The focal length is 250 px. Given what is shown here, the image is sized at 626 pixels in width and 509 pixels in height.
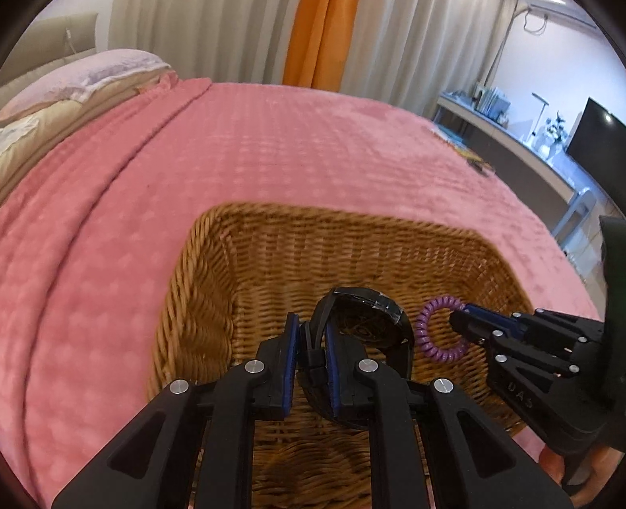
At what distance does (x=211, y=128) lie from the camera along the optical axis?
1.419 feet

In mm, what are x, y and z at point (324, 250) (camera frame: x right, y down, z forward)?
(9, -3, 198)

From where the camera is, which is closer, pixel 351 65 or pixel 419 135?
pixel 419 135

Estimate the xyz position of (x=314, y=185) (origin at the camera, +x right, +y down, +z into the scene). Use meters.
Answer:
(0.003, -0.095, 0.327)

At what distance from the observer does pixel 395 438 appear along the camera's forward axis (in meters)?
0.04

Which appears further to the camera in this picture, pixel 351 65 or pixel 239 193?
pixel 351 65

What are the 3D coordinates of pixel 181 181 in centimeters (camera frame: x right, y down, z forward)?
(-17.6, -9.9, 28.5)

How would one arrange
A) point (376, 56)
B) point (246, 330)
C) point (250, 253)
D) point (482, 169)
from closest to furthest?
point (246, 330) → point (250, 253) → point (482, 169) → point (376, 56)

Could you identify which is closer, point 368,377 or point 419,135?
point 368,377

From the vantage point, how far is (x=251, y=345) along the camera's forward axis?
15.9 centimetres

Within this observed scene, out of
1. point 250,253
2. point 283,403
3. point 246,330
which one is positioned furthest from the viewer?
point 250,253

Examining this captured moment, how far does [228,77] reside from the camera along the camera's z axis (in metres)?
1.30

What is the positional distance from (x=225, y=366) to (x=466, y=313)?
0.18 meters

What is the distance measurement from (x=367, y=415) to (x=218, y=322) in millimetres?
117

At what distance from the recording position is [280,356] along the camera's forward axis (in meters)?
0.08

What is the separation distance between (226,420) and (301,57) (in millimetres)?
1884

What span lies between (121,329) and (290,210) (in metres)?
0.17

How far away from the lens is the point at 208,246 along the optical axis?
15.3 centimetres

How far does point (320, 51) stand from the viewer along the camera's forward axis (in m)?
1.27

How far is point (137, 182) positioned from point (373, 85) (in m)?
1.88

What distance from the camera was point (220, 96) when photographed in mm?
671

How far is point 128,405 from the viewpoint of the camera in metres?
0.11

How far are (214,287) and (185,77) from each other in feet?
6.09
